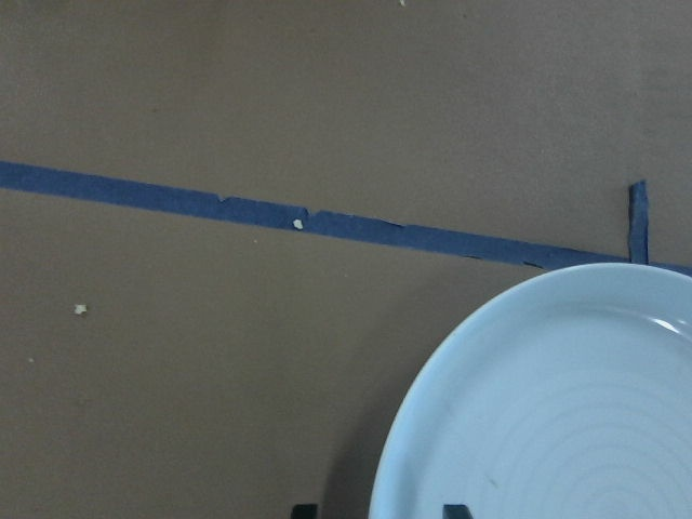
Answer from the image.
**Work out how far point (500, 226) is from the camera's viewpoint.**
0.199 m

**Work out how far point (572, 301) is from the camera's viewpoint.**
0.179 m

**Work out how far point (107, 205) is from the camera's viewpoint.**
0.177 m

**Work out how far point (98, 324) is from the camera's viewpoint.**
0.167 m

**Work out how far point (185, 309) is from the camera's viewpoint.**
0.173 m

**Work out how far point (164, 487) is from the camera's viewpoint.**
0.158 m

